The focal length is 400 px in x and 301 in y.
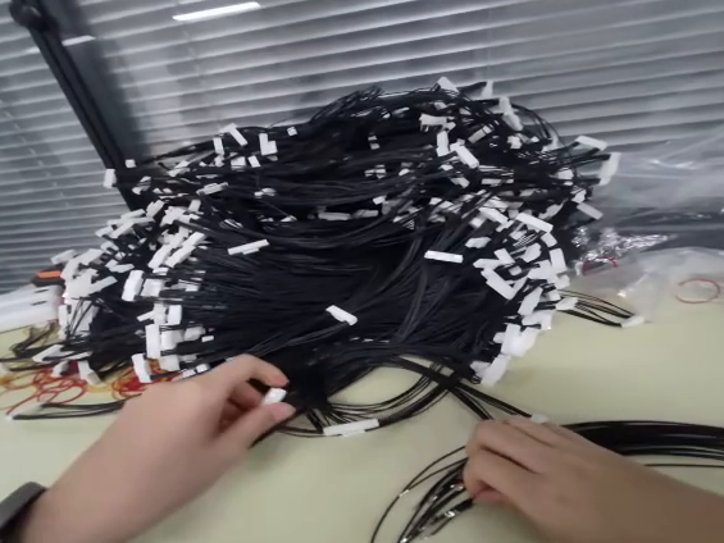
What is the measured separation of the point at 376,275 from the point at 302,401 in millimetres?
157

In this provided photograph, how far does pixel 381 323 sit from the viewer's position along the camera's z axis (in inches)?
14.28

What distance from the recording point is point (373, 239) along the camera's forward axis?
1.227ft

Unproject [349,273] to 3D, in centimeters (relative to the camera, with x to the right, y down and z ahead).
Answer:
(-1.2, 0.4, 36.7)

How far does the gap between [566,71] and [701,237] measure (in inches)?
12.87

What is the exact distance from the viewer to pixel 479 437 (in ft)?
0.692

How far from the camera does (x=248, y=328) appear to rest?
1.066 feet

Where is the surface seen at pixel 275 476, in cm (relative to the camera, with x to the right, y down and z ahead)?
(-5.7, 17.7, 23.9)

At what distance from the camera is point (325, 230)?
0.401 metres

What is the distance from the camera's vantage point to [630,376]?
0.987ft

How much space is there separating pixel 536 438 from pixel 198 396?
0.178 metres

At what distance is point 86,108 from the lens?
59.0 cm

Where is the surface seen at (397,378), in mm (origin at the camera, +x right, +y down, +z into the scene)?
(30, 119, 325)

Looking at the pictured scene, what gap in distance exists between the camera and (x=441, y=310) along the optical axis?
35.8 centimetres

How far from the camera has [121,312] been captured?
41.8 centimetres
